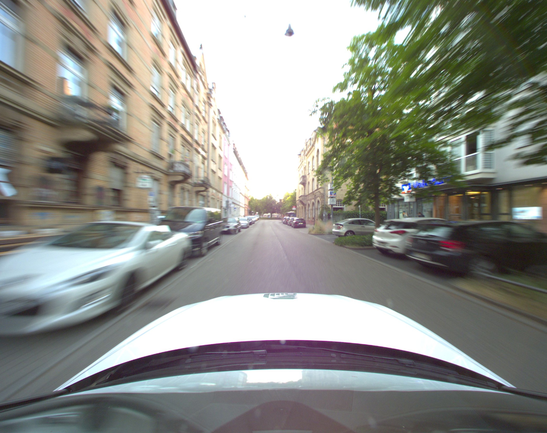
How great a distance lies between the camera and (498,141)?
5.61 m

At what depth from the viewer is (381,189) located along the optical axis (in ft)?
36.6

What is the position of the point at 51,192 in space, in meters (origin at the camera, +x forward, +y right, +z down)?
(6.82, -7.51, -0.75)

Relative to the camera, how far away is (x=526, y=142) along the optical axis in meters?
5.80

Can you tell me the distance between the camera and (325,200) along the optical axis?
93.8 ft

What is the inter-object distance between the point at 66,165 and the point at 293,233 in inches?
588

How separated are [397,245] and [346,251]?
89.2 inches

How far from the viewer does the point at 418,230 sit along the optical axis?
5931 mm

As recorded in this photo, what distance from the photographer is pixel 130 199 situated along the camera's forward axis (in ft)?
35.8

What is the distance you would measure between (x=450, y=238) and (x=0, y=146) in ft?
40.0

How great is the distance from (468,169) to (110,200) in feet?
64.6

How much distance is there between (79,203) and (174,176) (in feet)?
23.9

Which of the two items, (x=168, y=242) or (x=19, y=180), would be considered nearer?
(x=168, y=242)

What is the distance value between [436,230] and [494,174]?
31.7 feet

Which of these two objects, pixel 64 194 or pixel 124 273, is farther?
pixel 64 194

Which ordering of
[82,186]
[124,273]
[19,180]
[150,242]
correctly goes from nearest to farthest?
[124,273] → [150,242] → [19,180] → [82,186]

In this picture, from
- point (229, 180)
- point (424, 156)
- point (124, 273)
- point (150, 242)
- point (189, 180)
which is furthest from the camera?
point (229, 180)

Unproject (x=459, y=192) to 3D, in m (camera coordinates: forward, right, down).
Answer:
(12.68, 11.27, -1.42)

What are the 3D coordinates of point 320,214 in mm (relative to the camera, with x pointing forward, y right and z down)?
(28253, 5883, -130)

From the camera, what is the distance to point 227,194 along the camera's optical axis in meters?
38.3

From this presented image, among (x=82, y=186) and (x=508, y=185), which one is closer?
(x=82, y=186)

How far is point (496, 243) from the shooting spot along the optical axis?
483 cm

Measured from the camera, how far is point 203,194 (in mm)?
23731
